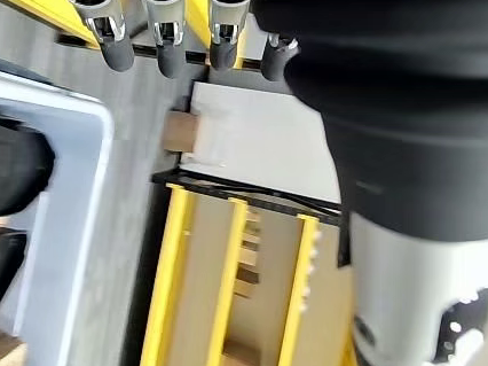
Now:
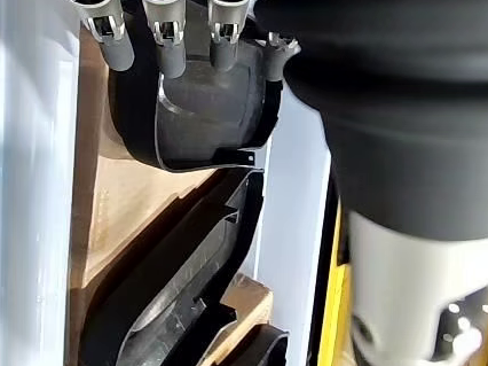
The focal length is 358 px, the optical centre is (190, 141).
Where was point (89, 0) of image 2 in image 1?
on the gripper
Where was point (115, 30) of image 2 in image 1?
on the gripper
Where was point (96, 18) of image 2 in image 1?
on the gripper
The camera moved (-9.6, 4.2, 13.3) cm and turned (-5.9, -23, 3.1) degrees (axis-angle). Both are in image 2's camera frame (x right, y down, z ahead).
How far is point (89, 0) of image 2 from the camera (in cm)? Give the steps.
Same point in image 1: it moves with the camera, so can't triangulate
Estimated depth ≈ 11.6 cm
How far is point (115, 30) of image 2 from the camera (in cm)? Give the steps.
Same point in image 1: it moves with the camera, so can't triangulate
Estimated depth ≈ 13.9 cm
